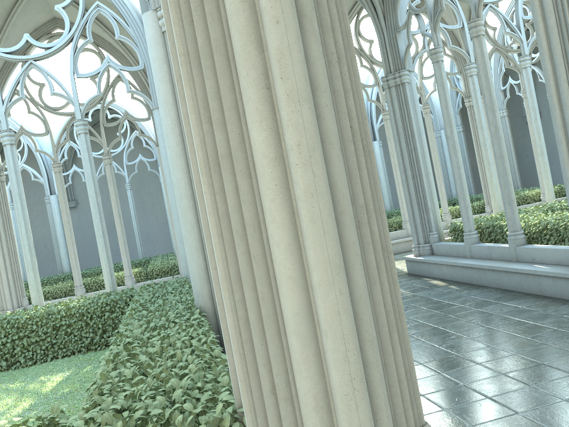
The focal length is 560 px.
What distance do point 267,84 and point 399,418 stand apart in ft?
4.40

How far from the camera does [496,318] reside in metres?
6.82

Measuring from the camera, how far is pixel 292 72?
1.90 m

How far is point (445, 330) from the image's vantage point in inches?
264

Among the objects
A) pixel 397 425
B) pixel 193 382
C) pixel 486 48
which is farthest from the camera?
pixel 486 48

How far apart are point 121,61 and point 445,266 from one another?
993 cm

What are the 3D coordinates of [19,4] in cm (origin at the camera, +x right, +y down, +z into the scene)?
(-604, -478, 1257)

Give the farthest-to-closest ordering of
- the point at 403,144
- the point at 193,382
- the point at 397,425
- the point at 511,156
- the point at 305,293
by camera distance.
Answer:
1. the point at 511,156
2. the point at 403,144
3. the point at 193,382
4. the point at 397,425
5. the point at 305,293

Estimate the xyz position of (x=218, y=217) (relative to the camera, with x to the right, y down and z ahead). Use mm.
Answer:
(-248, 15, 2108)

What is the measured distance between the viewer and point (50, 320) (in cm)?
886

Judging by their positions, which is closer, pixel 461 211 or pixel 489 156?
pixel 461 211

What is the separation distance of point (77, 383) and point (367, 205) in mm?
6106

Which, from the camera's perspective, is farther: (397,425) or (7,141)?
(7,141)

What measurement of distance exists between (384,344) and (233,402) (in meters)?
0.84

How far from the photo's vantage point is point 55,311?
8.87 meters

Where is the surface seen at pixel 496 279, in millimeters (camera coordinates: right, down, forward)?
(3231, 1011, 8600)

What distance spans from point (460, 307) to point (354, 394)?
6326 mm

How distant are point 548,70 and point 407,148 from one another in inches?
177

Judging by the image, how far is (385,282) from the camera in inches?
85.7

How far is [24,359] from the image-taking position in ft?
28.7

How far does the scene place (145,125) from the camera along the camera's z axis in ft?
76.2

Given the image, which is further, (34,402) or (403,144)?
(403,144)

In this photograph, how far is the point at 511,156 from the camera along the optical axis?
72.1 ft
